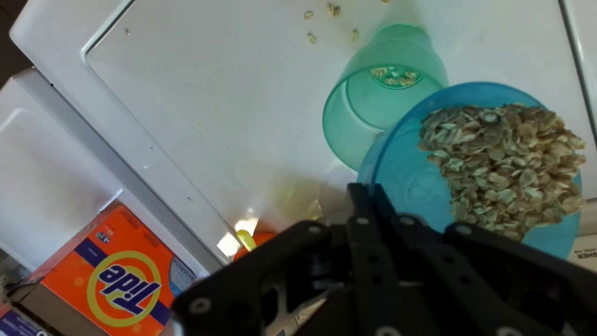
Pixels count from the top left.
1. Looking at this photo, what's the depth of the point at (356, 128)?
30.0 centimetres or so.
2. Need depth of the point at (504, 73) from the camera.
Roughly 32.6 centimetres from the viewpoint.
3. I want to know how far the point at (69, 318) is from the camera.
Depth: 53.8 centimetres.
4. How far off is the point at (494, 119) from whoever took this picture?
About 17.5 centimetres from the camera.
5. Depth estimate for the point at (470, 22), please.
The camera is 30.8 centimetres from the point at (470, 22).
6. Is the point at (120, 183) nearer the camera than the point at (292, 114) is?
No.
